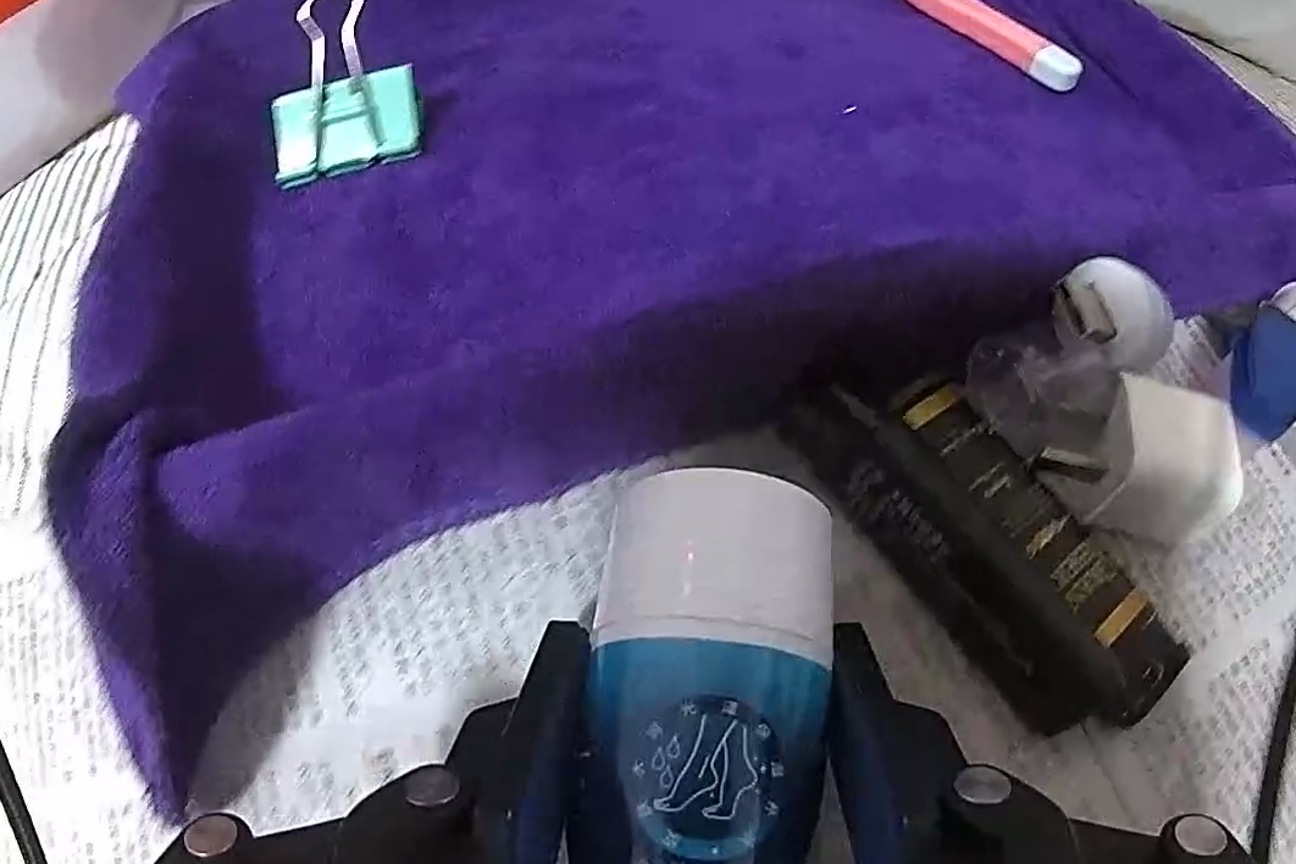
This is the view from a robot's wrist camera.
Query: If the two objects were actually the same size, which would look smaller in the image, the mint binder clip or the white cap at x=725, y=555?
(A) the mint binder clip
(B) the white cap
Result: A
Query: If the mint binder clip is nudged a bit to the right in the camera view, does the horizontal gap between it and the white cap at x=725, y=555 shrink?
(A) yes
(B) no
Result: A
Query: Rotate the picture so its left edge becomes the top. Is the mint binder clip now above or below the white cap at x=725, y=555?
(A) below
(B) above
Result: B
